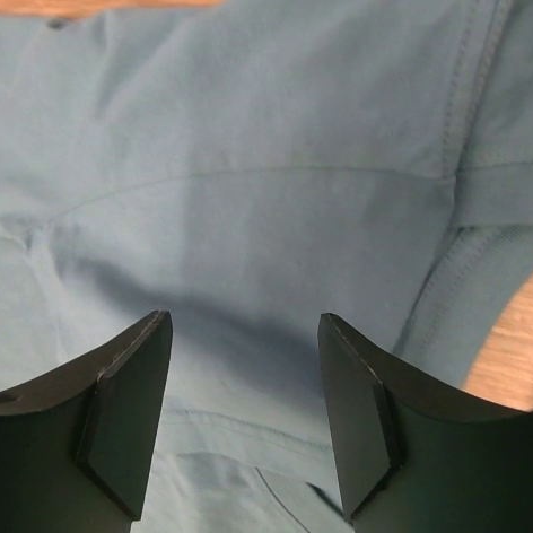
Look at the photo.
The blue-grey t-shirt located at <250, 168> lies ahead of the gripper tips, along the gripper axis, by 75 mm.
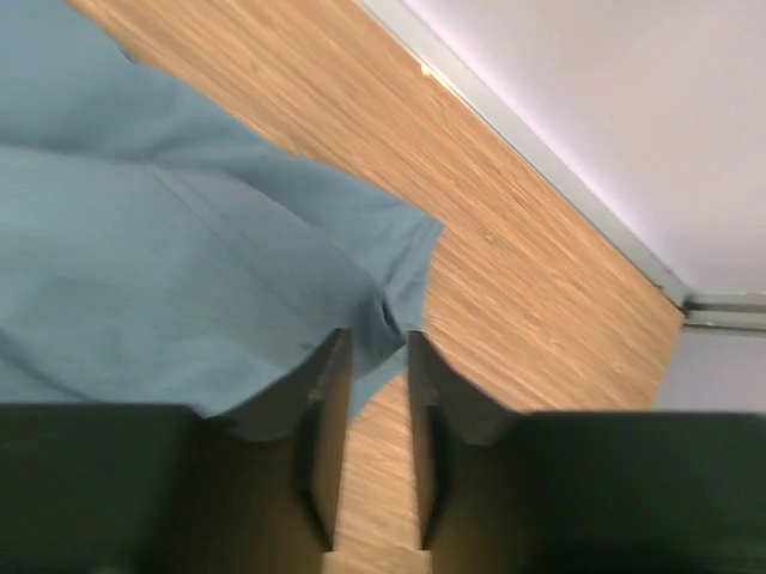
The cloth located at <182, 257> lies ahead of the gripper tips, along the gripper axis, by 74 mm.
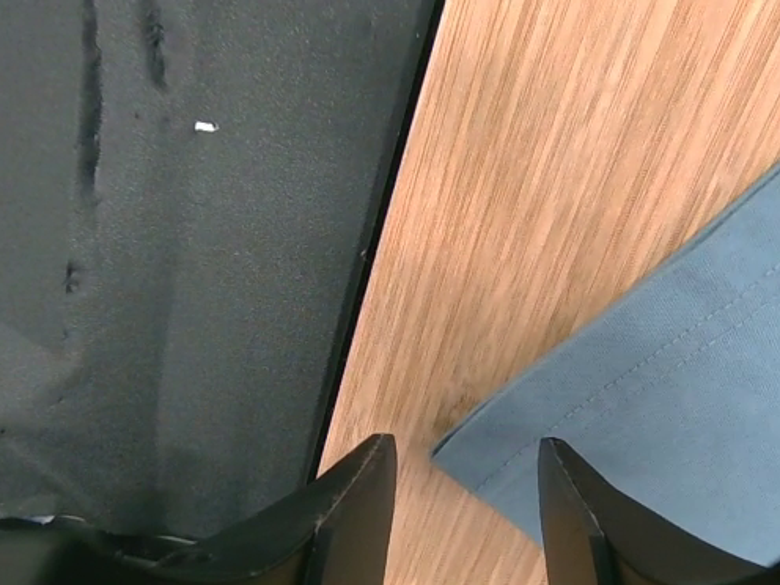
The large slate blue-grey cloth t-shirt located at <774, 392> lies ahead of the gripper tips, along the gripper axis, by 18 mm.
